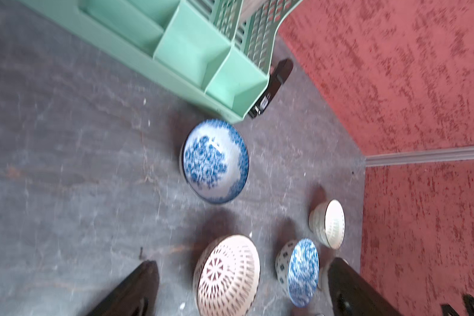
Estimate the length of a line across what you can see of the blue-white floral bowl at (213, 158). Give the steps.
True span ≈ 10.6 cm
Edges: (189, 184), (242, 139)
Apparent span = √((242 − 189)² + (184 − 139)²) = 70 px
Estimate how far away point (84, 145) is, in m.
0.23
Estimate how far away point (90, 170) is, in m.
0.23
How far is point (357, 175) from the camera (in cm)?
81.8
